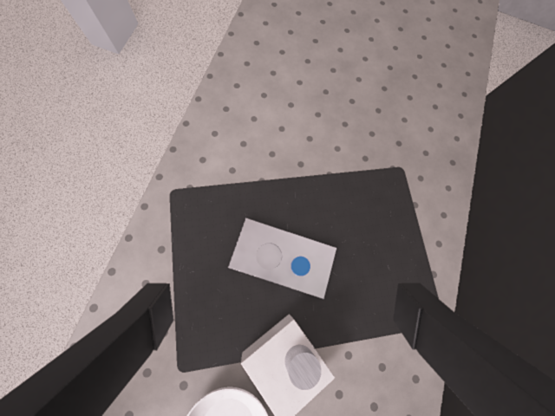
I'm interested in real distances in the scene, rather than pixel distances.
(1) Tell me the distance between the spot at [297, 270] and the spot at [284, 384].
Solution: 141 millimetres
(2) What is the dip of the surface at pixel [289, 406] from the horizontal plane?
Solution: 0 degrees
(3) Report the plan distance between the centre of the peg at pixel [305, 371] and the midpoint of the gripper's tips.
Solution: 103 millimetres
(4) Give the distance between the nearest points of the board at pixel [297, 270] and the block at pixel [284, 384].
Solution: 36 millimetres
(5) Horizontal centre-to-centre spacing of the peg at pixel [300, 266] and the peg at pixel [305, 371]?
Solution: 118 millimetres
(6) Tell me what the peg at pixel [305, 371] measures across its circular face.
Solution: 38 millimetres
